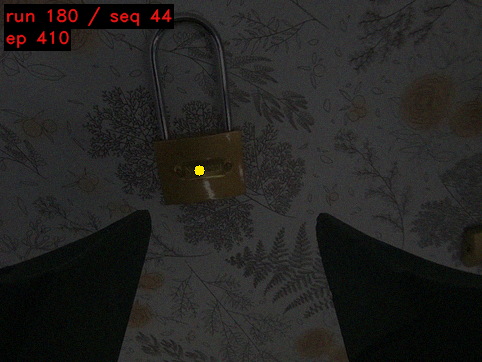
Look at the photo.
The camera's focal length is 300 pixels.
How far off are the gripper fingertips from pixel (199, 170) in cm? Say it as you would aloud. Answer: Five centimetres.
